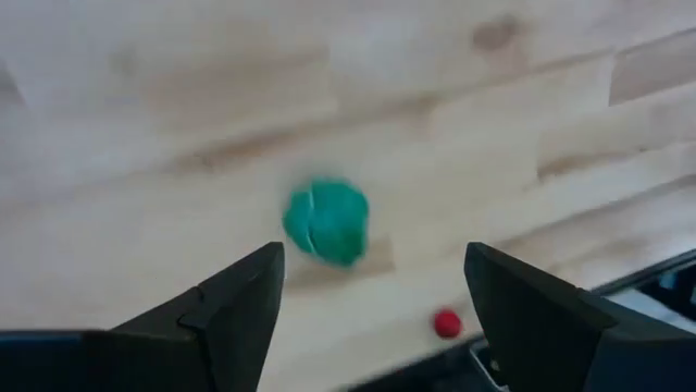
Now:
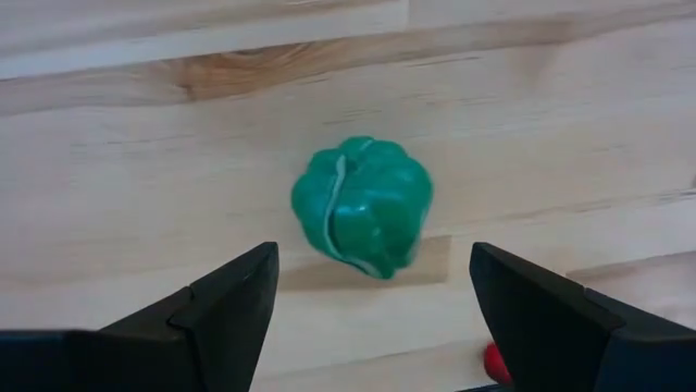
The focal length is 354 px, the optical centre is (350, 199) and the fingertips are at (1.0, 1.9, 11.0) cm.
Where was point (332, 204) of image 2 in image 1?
[309, 223]
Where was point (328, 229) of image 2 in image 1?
[310, 239]
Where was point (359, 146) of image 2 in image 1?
[318, 186]
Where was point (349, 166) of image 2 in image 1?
[316, 200]
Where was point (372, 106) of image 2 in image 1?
[322, 161]
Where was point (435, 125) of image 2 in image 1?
[363, 166]
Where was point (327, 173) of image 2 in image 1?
[303, 206]
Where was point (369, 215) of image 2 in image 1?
[334, 228]
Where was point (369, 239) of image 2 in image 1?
[334, 240]
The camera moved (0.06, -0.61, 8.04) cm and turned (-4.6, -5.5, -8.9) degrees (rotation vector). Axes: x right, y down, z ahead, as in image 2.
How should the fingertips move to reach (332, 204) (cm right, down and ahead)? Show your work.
Match in image 1: (309, 223)
Lens distortion: small, but the shift is too small to rely on once the turn is undone
Estimated depth ≈ 11.9 cm
Right of the camera = (x - centre x) · depth / focal length = (332 - 350) · 11.9 / 354 = -0.6 cm
Down from the camera = (y - centre y) · depth / focal length = (204 - 199) · 11.9 / 354 = 0.2 cm
From the fingertips = (right, down, depth) - fingertips = (-0.6, 0.2, 11.9) - (1.0, 1.9, 11.0) = (-1.6, -1.7, 0.9) cm
Between the fingers? maybe
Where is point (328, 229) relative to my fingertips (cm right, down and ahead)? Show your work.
Match in image 1: (310, 239)
Lens distortion: small
Corrected for the turn = (310, 239) rotated by (4.6, 5.5, 8.9) degrees = (341, 206)
Disparity in y = 206 - 229 = -23 px
Pixels from centre = 206 - 199 = 7 px
Depth = (focal length · move down - pixels from centre · move ahead) / disparity = (354 · (-0.61) - 7 · 8.04) / (-23) = (-215.94 - 56.28) / (-23) = -272.22 / (-23) = 11.8 cm
Right of the camera = (x - centre x) · depth / focal length = (328 - 350) · 11.8 / 354 = -0.7 cm
Down from the camera = (y - centre y) · depth / focal length = (229 - 199) · 11.8 / 354 = 1.0 cm
From the fingertips = (right, down, depth) - fingertips = (-0.7, 1.0, 11.8) - (1.0, 1.9, 11.0) = (-1.7, -0.9, 0.8) cm
Between the fingers? maybe
